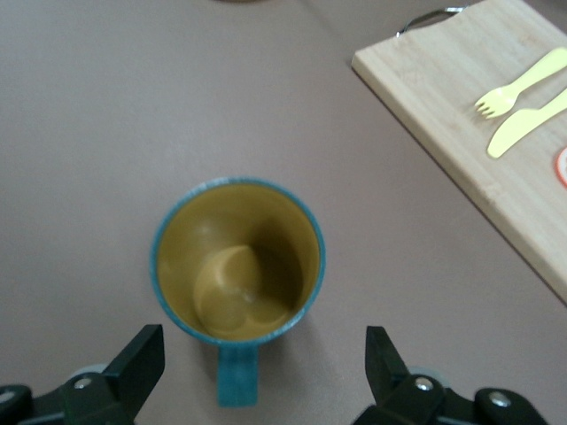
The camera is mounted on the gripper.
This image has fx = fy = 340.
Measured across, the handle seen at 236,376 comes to 1.8 centimeters.
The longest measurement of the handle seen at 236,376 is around 2.8 centimeters.
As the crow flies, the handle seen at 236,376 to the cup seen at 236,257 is 11.5 centimeters.
